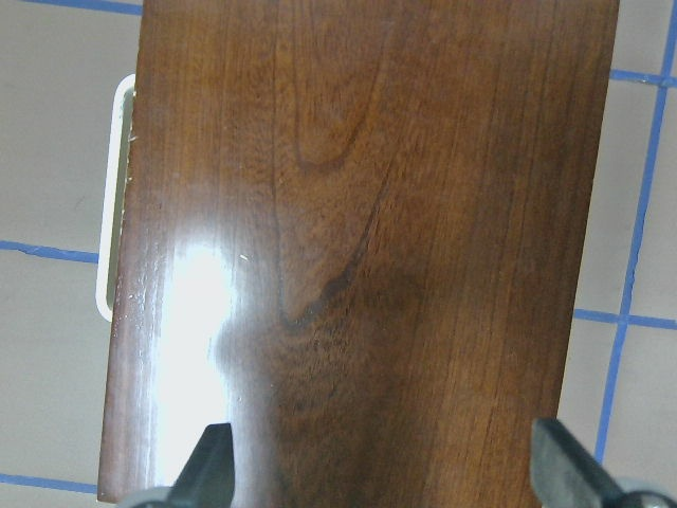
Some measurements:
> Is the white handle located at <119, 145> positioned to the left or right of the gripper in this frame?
Left.
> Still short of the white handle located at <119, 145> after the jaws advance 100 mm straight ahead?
Yes.
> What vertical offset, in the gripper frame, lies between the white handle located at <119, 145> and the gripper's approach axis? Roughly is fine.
113 mm up.
